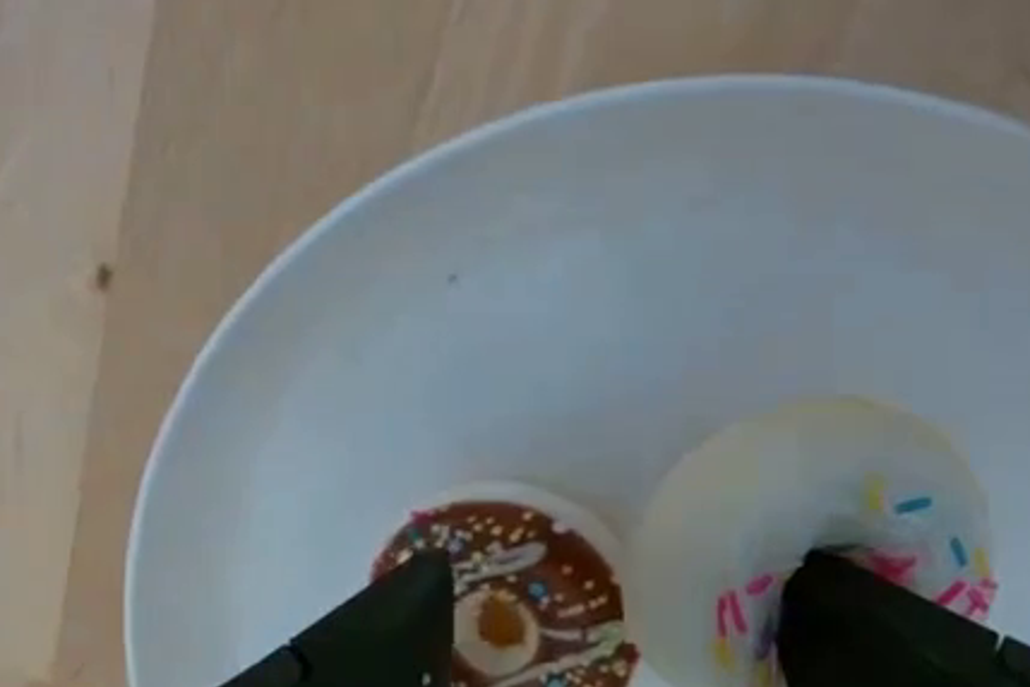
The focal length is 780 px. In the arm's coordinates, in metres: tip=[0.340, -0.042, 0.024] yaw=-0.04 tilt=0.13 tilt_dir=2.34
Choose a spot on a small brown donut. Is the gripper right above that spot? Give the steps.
Small brown donut: at (498, 628)
Spot straight below the gripper: (607, 532)
Offset right in the image ≈ -0.017 m
Offset up in the image ≈ -0.017 m
Image right, in the arm's axes = (cos(yaw), sin(yaw)) = (cos(-0.04), sin(-0.04)) = (0.999, -0.040)
Image up, in the arm's axes = (-sin(yaw), cos(yaw)) = (0.040, 0.999)
Move = offset right · image right + offset up · image up = -0.017 · (0.999, -0.040) + (-0.017) · (0.040, 0.999) = (-0.018, -0.016) m
New position = tip + move = (0.340, -0.042) + (-0.018, -0.016) = (0.322, -0.058) m
Distance to move = √((-0.018)² + (-0.016)²) = 0.024 m
Lined up (within 0.02 m)? 0.024 ≥ 0.02, so no
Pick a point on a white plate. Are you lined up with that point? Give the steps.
White plate: at (478, 303)
Spot straight below the gripper: (607, 532)
Offset right in the image ≈ -0.021 m
Offset up in the image ≈ 0.033 m
Image right, in the arm's axes = (cos(yaw), sin(yaw)) = (cos(-0.04), sin(-0.04)) = (0.999, -0.040)
Image up, in the arm's axes = (-sin(yaw), cos(yaw)) = (0.040, 0.999)
Move = offset right · image right + offset up · image up = -0.021 · (0.999, -0.040) + 0.033 · (0.040, 0.999) = (-0.020, 0.034) m
New position = tip + move = (0.340, -0.042) + (-0.020, 0.034) = (0.320, -0.008) m
Distance to move = √((-0.020)² + 0.034²) = 0.039 m
Lined up (within 0.02 m)? 0.039 ≥ 0.02, so no
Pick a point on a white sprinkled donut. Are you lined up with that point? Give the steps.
White sprinkled donut: at (843, 510)
Spot straight below the gripper: (607, 532)
Offset right in the image ≈ 0.031 m
Offset up in the image ≈ 0.010 m
Image right, in the arm's axes = (cos(yaw), sin(yaw)) = (cos(-0.04), sin(-0.04)) = (0.999, -0.040)
Image up, in the arm's axes = (-sin(yaw), cos(yaw)) = (0.040, 0.999)
Move = offset right · image right + offset up · image up = 0.031 · (0.999, -0.040) + 0.010 · (0.040, 0.999) = (0.031, 0.009) m
New position = tip + move = (0.340, -0.042) + (0.031, 0.009) = (0.371, -0.033) m
Distance to move = √(0.031² + 0.009²) = 0.032 m
Lined up (within 0.02 m)? 0.032 ≥ 0.02, so no
